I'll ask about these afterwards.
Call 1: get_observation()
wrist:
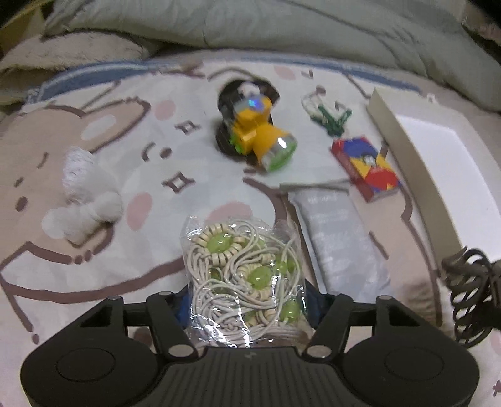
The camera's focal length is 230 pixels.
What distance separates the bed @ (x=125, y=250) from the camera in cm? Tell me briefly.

In camera coordinates, the bed @ (x=125, y=250) has a depth of 20.3cm.

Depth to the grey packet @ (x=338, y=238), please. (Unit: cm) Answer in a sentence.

From the viewpoint of this photo, the grey packet @ (x=338, y=238) is 20.1cm away.

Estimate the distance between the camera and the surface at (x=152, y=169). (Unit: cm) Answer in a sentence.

The distance between the lens and the surface at (x=152, y=169) is 25.1cm.

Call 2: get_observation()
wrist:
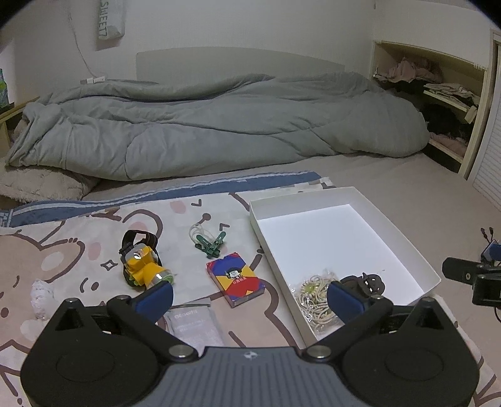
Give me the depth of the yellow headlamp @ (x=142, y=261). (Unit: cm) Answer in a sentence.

The yellow headlamp @ (x=142, y=261) has a depth from the camera of 33.0cm.

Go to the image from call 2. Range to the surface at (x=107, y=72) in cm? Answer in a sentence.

Seen from the camera, the surface at (x=107, y=72) lies at a depth of 76.2cm.

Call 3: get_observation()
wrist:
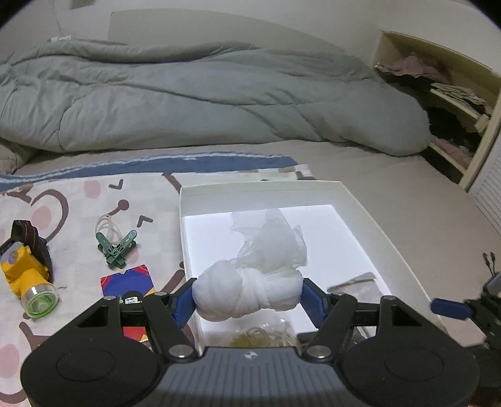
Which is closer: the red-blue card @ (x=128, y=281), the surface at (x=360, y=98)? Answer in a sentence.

In the depth comparison of the red-blue card @ (x=128, y=281) and the surface at (x=360, y=98), the closer one is the red-blue card @ (x=128, y=281).

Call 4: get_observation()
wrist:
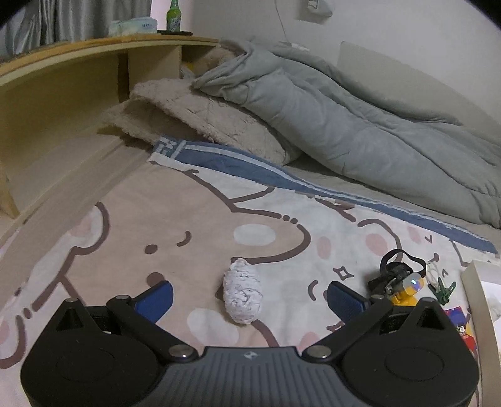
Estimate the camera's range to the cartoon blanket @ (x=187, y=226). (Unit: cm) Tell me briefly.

The cartoon blanket @ (x=187, y=226) is at a depth of 35.6cm.

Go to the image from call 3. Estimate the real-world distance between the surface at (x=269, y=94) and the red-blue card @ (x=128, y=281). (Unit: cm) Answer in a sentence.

The direct distance between the surface at (x=269, y=94) and the red-blue card @ (x=128, y=281) works out to 55.1cm.

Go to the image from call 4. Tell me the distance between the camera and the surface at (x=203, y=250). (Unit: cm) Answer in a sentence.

The z-distance from the camera to the surface at (x=203, y=250) is 32.9cm.

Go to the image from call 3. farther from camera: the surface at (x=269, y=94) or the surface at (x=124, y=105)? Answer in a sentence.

Between the surface at (x=269, y=94) and the surface at (x=124, y=105), the greater distance from the camera belongs to the surface at (x=269, y=94).

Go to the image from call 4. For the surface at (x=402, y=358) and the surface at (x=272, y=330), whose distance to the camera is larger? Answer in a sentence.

Comparing the surface at (x=402, y=358) with the surface at (x=272, y=330), the object at greater depth is the surface at (x=272, y=330).

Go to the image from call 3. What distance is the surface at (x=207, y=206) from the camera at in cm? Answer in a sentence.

The z-distance from the camera to the surface at (x=207, y=206) is 33.3cm.

